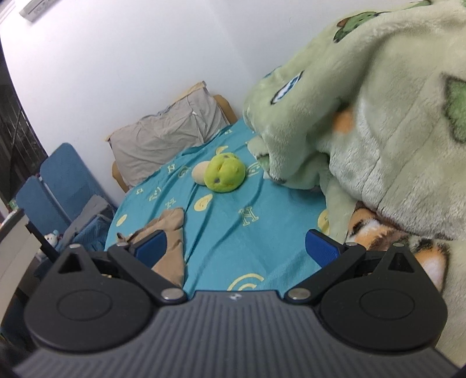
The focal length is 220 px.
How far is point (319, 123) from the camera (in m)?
0.237
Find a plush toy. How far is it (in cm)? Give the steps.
Pixel: (224, 174)
Edges: (212, 158), (228, 191)
Size in the image = √((228 - 212)² + (191 - 158)²) = 37 px
True size ≈ 11.0 cm
Depth = focal length × true size / size in the image = 220 × 11.0 / 37 = 65.4 cm
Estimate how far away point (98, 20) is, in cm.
90.3
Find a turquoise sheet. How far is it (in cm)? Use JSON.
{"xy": [245, 236], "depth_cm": 44.6}
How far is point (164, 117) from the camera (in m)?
1.144
